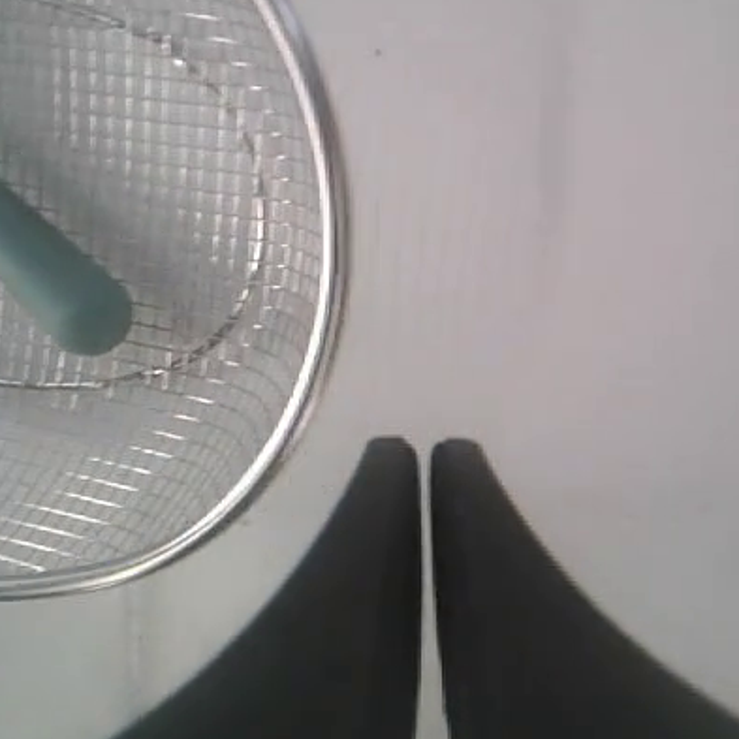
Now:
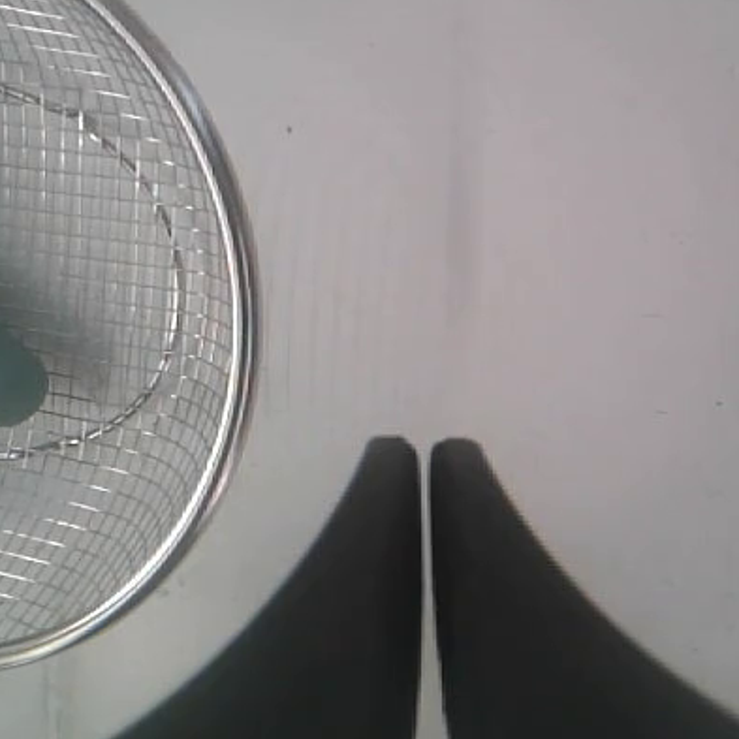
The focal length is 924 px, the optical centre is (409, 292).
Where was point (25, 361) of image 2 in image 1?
[112, 290]
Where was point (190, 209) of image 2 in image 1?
[277, 136]
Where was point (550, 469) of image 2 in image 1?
[644, 405]
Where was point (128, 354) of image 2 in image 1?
[212, 284]
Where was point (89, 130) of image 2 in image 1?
[175, 55]
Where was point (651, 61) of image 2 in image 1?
out of view
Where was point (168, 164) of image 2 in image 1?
[255, 89]
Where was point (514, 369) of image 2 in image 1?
[609, 302]
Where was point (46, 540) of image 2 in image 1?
[132, 467]
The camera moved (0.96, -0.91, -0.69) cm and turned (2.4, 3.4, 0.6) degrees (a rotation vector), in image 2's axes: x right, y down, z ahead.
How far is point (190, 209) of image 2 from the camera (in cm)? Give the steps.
Same point in image 1: (277, 136)
Lens distortion: small
With the camera's turn undone = (277, 136) rotated by (-2.4, -3.4, -0.6) degrees = (220, 176)
Disparity in y = 176 - 209 = -33 px
Pixels from centre = 176 - 292 = -116 px
Depth = (focal length × move down - pixels from centre × move ahead) / disparity = (924 × (-0.91) - (-116) × (-0.69)) / (-33) = (-840.84 - 80.04) / (-33) = -920.88 / (-33) = 27.9 cm
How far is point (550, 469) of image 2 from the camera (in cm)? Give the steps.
Same point in image 1: (644, 405)
Lens distortion: small
With the camera's turn undone = (644, 405) rotated by (-2.4, -3.4, -0.6) degrees = (589, 441)
Disparity in x = 589 - 550 = 39 px
Pixels from centre = 589 - 409 = 180 px
Depth = (focal length × move right - pixels from centre × move ahead) / disparity = (924 × 0.96 - 180 × (-0.69)) / 39 = (887.04 - (-124.2)) / 39 = 1011.24 / 39 = 25.9 cm
